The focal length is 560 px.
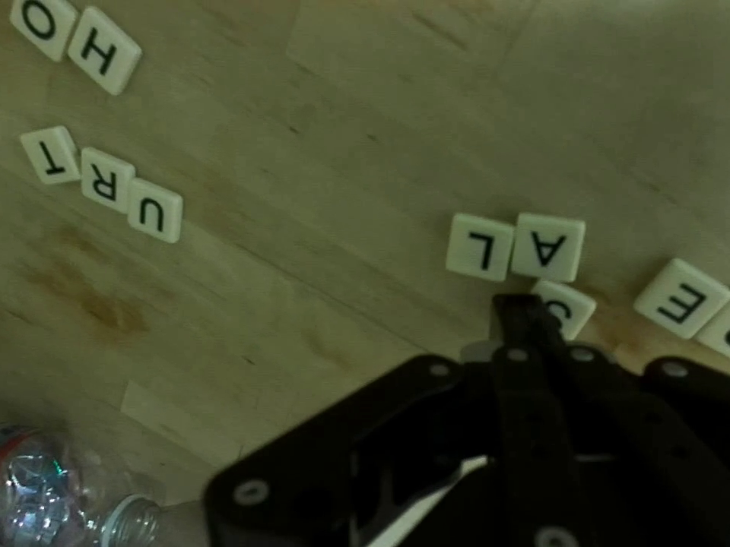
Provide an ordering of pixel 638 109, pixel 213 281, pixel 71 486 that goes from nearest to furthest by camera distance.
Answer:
pixel 638 109
pixel 213 281
pixel 71 486

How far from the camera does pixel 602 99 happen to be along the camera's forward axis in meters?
0.137

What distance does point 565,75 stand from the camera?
13.8cm

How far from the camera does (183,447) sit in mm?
266

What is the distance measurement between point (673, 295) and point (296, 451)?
4.56 inches

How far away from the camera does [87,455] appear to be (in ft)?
0.938

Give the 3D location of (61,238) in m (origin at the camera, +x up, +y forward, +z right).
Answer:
(0.013, 0.229, -0.117)

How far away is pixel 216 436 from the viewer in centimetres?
25.4

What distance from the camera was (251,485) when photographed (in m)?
0.088

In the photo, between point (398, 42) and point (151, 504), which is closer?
point (398, 42)

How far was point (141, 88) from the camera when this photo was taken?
18.4 centimetres

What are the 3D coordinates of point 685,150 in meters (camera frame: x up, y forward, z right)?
(0.031, 0.136, 0.082)

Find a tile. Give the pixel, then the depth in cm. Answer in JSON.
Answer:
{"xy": [549, 247], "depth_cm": 15.8}

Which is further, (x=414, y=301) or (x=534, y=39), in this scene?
(x=414, y=301)

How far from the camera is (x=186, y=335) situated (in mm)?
230

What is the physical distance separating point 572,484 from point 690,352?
0.355ft

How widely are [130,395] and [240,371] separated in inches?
2.58

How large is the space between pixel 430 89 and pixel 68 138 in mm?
130
